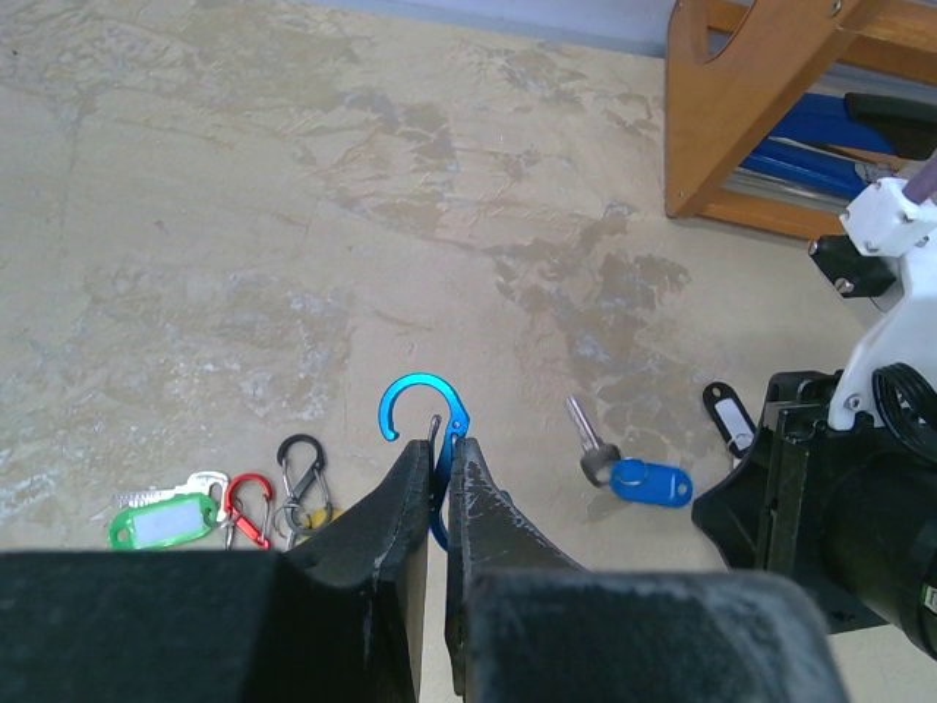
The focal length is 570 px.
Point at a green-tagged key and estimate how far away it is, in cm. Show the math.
Position in the image: (183, 519)
Opposite edges: (109, 538), (218, 509)
Apparent size = √((218 − 109)² + (538 − 509)²) = 113 px
Actual size ≈ 5.0 cm
Depth = focal length × actual size ÷ apparent size = 570 × 5.0 ÷ 113 = 25.2 cm
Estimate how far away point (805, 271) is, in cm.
38.0
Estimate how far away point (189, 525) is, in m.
0.270
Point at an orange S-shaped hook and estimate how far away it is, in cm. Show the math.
Position in the image: (239, 520)
Opposite edges: (248, 473), (248, 538)
Apparent size = 538 − 473 = 65 px
Actual size ≈ 3.1 cm
Depth = focal length × actual size ÷ apparent size = 570 × 3.1 ÷ 65 = 27.2 cm
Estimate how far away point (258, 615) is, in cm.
3.1
